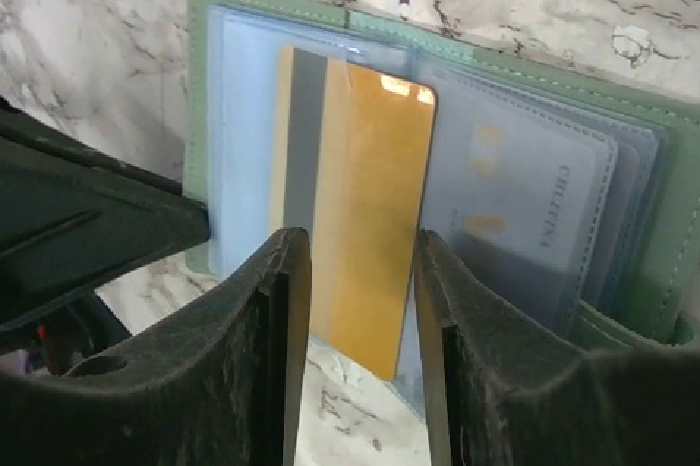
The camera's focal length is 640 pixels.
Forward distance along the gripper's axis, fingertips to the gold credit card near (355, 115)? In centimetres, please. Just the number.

3.7

